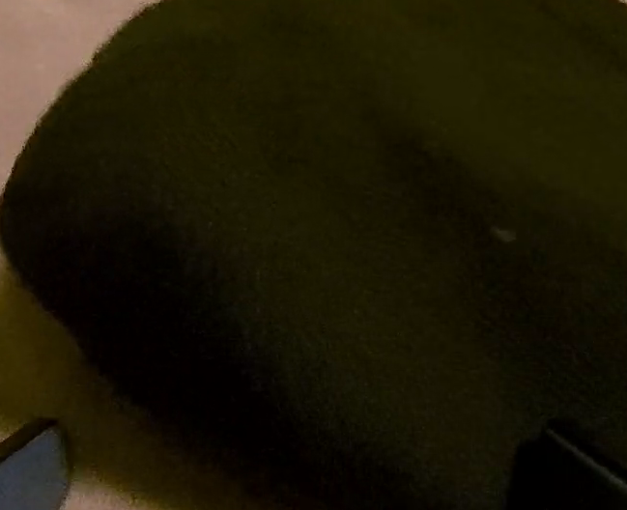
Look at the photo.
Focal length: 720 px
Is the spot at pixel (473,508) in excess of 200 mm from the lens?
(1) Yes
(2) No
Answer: 2
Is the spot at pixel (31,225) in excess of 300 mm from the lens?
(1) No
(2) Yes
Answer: 1
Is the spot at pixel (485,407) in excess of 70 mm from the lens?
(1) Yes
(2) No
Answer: 1
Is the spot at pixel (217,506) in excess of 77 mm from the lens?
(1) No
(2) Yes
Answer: 2
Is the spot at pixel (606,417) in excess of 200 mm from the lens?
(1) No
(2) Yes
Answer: 1
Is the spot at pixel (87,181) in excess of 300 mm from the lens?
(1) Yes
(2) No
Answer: 2
